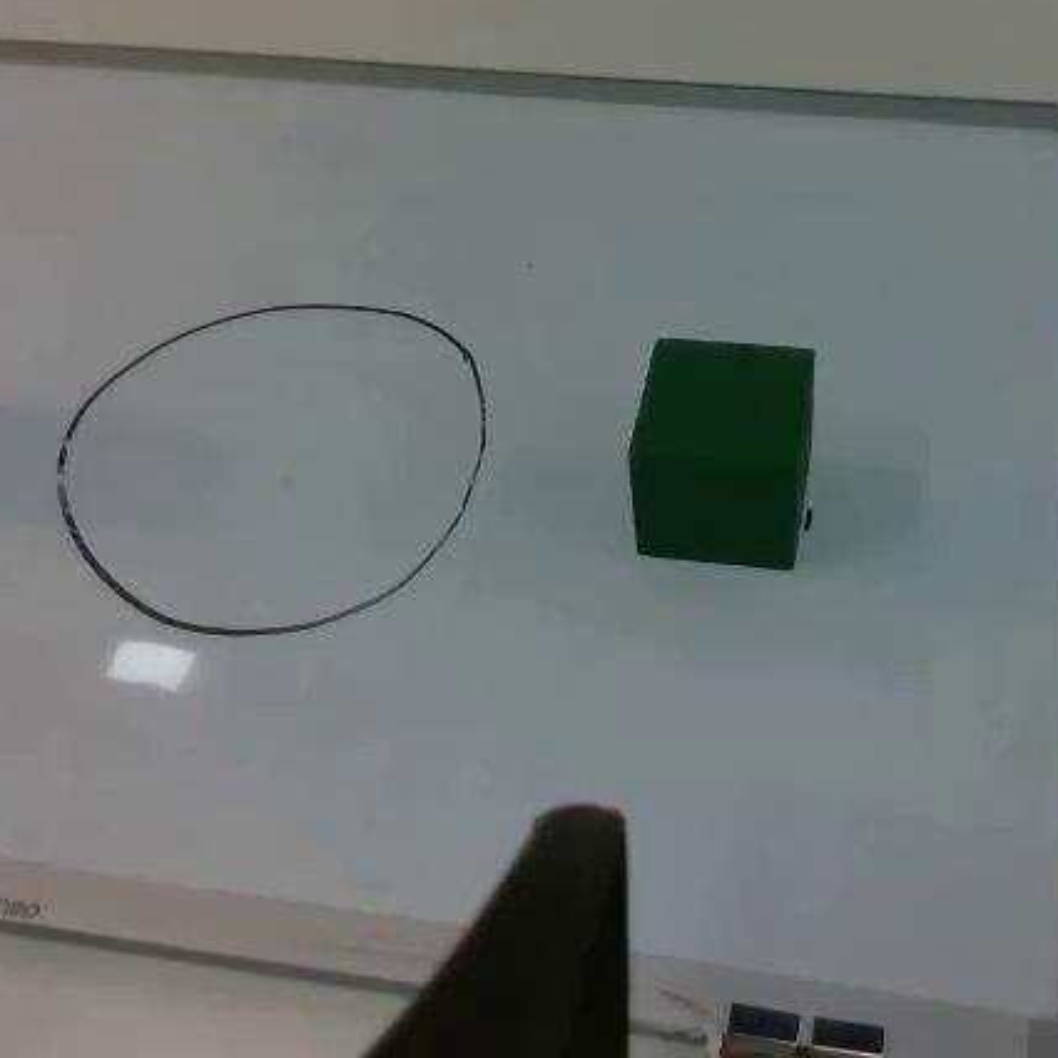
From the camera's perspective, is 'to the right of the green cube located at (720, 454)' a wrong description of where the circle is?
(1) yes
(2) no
(1)
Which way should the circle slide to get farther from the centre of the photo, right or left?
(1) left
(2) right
(1)
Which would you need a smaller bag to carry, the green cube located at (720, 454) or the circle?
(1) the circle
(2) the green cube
(2)
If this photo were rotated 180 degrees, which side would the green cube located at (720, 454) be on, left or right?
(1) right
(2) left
(2)
